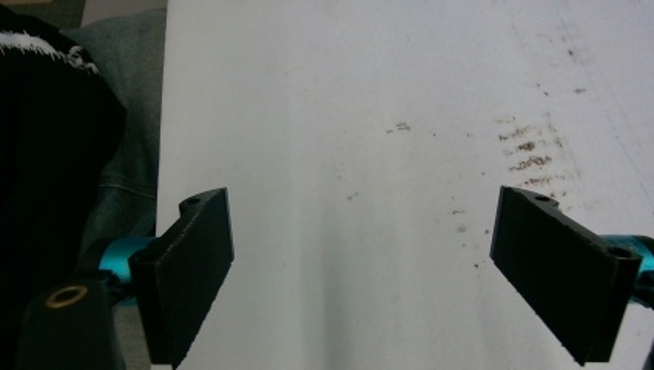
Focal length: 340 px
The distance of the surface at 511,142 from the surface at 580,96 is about six centimetres.
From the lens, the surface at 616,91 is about twenty-three centimetres away.
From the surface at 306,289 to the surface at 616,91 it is twenty-five centimetres.
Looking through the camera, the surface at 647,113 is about twenty-two centimetres away.
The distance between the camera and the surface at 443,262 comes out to twenty centimetres.
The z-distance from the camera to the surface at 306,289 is nineteen centimetres.
